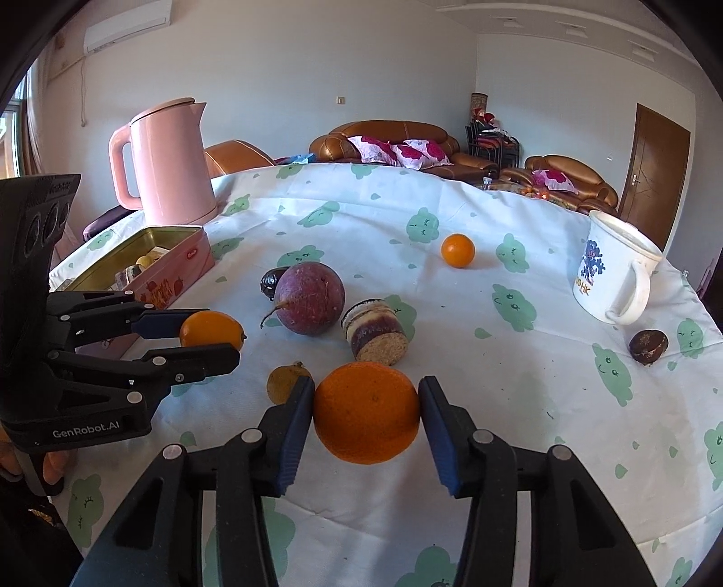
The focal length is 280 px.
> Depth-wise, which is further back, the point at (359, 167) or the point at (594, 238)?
the point at (359, 167)
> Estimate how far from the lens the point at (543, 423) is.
Somewhere near 140mm.
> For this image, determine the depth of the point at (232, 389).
163mm or so.
